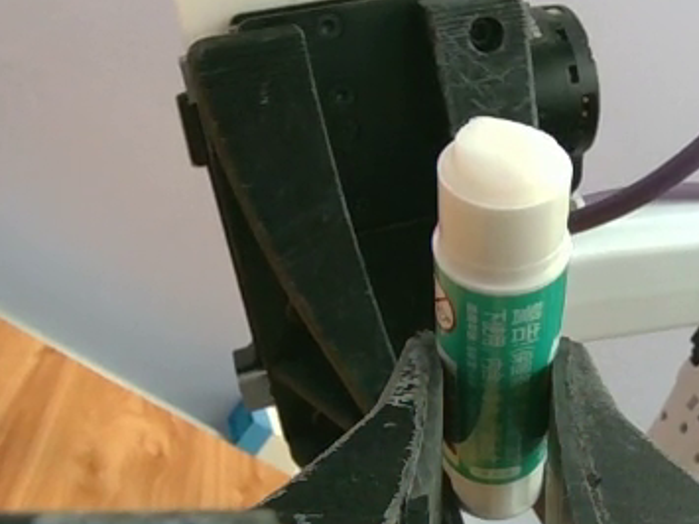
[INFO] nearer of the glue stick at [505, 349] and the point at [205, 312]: the glue stick at [505, 349]
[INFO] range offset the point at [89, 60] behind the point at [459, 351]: 0.545 metres
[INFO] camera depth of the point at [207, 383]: 0.791 metres
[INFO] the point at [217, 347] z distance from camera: 0.778 metres
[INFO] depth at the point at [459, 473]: 0.140 metres
